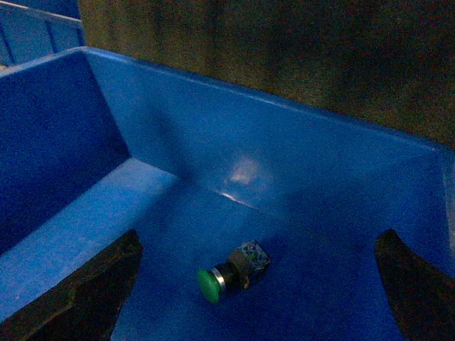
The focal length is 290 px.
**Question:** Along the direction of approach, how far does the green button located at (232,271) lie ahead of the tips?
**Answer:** Counting only the direction the gripper points, the green button located at (232,271) is ahead of the jaw tips by 5.2 in.

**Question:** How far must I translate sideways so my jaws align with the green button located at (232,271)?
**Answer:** Relative to the jaws, the side-to-side position of the green button located at (232,271) is 0.4 in to the left.

